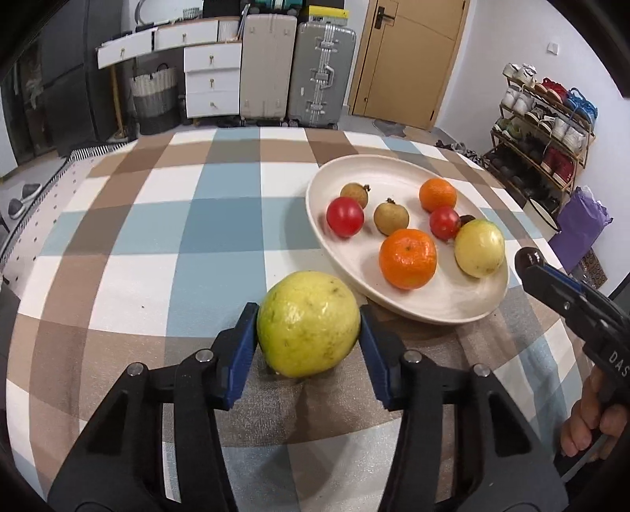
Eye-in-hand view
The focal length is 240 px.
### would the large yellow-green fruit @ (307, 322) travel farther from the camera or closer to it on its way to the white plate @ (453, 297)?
farther

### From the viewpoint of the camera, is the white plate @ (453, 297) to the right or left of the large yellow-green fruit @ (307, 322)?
right

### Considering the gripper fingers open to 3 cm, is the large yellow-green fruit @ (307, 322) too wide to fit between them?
yes

